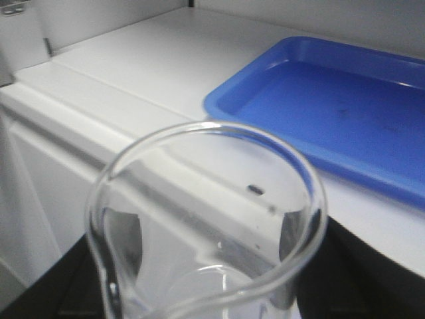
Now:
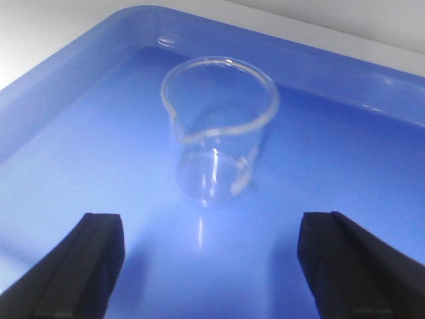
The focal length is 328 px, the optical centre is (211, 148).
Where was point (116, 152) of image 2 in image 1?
[304, 109]
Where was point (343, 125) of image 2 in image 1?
out of view
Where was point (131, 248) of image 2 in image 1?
[327, 150]
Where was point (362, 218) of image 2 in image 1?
out of view
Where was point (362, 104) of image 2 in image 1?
out of view
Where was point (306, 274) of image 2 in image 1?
on the gripper
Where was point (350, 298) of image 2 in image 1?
on the gripper
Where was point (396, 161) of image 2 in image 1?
out of view
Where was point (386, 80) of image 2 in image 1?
out of view
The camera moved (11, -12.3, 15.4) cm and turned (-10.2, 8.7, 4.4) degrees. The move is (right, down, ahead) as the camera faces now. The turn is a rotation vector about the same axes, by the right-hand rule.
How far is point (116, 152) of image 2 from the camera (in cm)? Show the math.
In image 1: (304, 109)
Lens distortion: small
Without the rotation = (304, 109) rotated by (10.2, -8.7, -4.4) degrees = (249, 45)
Parallax in x = 249 - 116 = 133 px
Pixels from centre = 249 - 211 = 38 px
Depth = (focal length * move right - pixels from centre * move ahead) / parallax = (328 * 11 - 38 * 15.4) / 133 = (3608 - 585.2) / 133 = 3022.8 / 133 = 22.7 cm
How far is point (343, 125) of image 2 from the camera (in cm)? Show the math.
In image 1: out of view, so can't triangulate
Depth: about 26.3 cm
